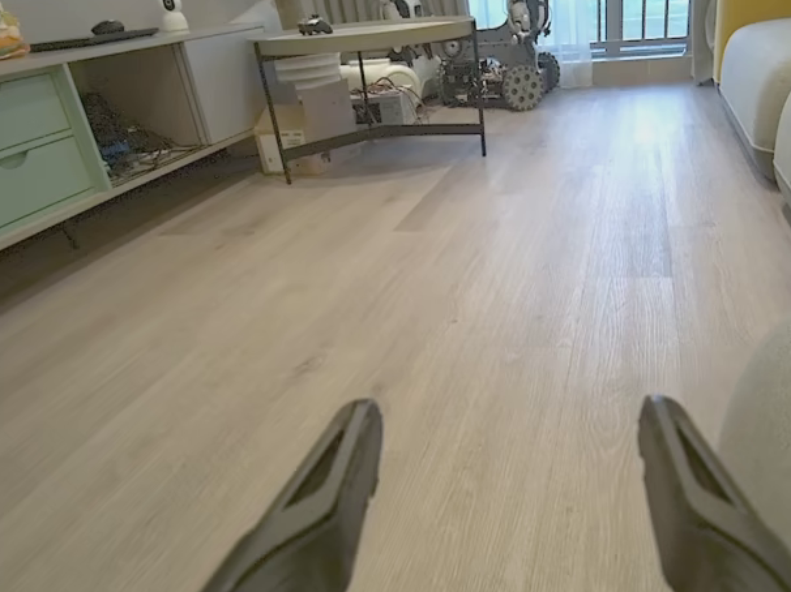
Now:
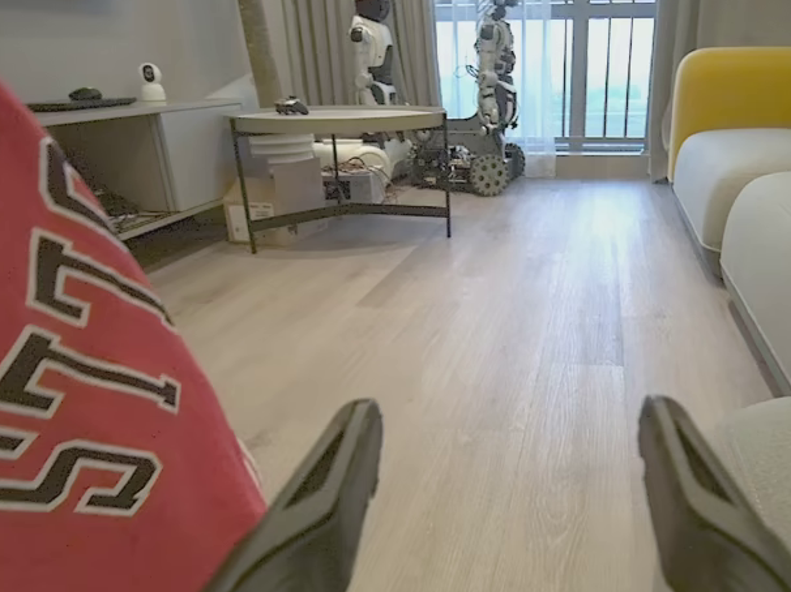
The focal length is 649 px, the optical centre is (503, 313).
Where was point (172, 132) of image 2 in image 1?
[197, 61]
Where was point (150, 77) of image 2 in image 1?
[170, 5]
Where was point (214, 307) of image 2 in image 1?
[254, 239]
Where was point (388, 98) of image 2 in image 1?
[413, 11]
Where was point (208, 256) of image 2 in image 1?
[244, 188]
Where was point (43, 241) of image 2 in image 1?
moved
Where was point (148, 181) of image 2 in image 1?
[177, 115]
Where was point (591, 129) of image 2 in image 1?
[629, 31]
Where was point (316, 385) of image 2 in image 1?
[361, 308]
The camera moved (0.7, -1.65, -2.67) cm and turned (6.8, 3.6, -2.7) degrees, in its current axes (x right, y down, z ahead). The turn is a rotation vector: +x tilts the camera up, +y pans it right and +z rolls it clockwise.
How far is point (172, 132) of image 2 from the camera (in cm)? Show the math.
Same point in image 1: (197, 61)
Lens distortion: small
With the camera's turn undone = (197, 61) rotated by (-6.8, -3.6, 2.7) degrees = (169, 125)
Shift in y = 125 - 132 = -7 px, too small to triangulate
Depth by eye ≈ 207.7 cm
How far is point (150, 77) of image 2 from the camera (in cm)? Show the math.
Same point in image 1: (170, 5)
Lens distortion: small
With the camera's turn undone = (170, 5) rotated by (-6.8, -3.6, 2.7) degrees = (148, 71)
Shift in y = 71 - 77 = -6 px, too small to triangulate
Depth by eye ≈ 246.1 cm
